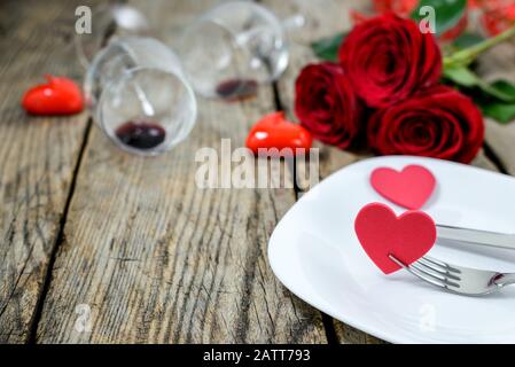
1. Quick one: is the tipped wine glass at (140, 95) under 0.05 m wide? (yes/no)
no
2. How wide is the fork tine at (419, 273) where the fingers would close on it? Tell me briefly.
Width-wise, the fork tine at (419, 273) comes in at 0.003 m.
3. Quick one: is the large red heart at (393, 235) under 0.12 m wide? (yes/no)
yes
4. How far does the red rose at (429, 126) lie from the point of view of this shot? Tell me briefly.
The distance between the lens and the red rose at (429, 126) is 0.770 m.
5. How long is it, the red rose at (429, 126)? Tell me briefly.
The longest visible dimension of the red rose at (429, 126) is 0.080 m.
